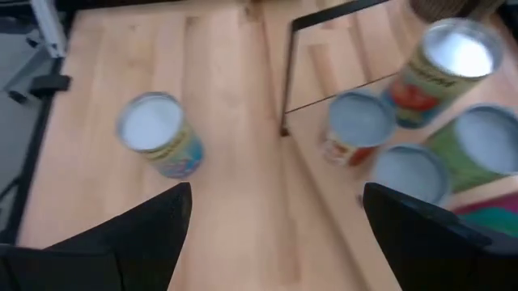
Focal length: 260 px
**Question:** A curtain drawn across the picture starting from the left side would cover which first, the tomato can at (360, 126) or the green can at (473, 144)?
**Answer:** The tomato can

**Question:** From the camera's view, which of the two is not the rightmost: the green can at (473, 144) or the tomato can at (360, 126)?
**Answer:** The tomato can

